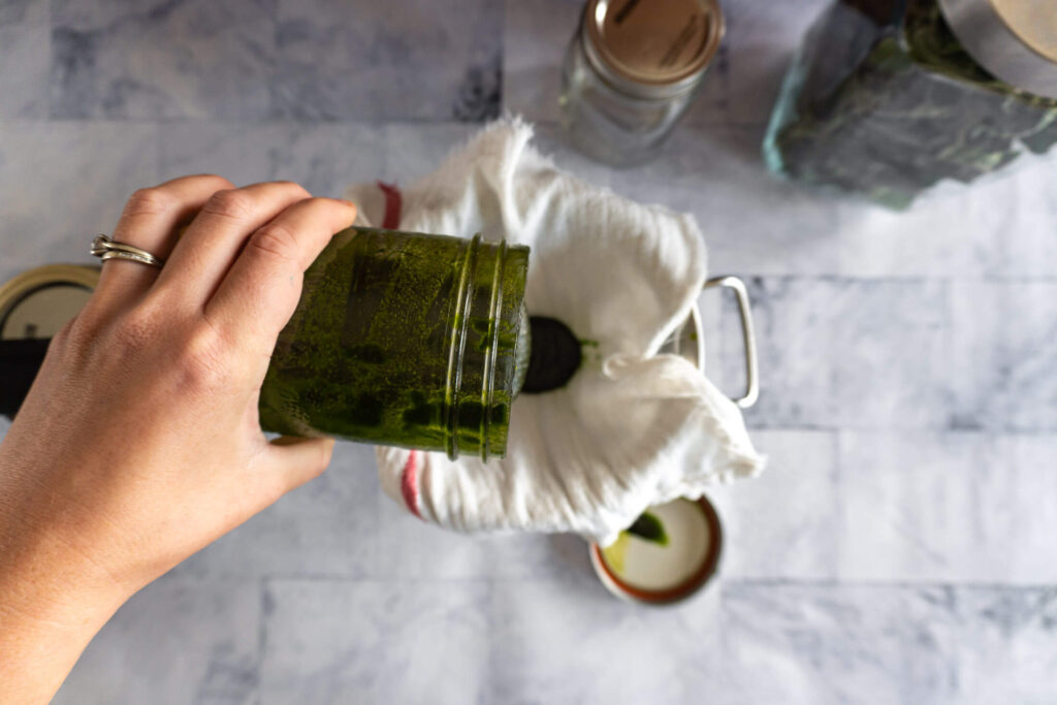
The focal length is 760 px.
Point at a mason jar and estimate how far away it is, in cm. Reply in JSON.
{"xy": [404, 344], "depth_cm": 29.3}
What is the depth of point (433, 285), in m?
0.298
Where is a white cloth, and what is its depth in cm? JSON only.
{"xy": [618, 380], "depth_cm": 40.9}
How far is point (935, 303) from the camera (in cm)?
55.0
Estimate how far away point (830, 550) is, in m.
0.536
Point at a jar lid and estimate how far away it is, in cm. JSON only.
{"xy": [665, 555], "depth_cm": 51.7}
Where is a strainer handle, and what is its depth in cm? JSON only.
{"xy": [744, 337], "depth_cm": 46.3}
